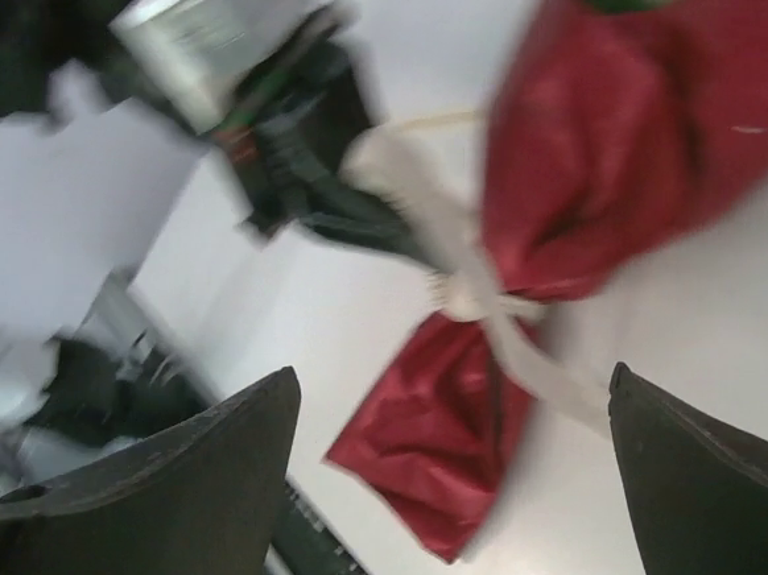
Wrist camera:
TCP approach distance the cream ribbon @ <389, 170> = 0.131 m
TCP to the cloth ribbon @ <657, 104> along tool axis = 0.193 m
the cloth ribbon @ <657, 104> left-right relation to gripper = right
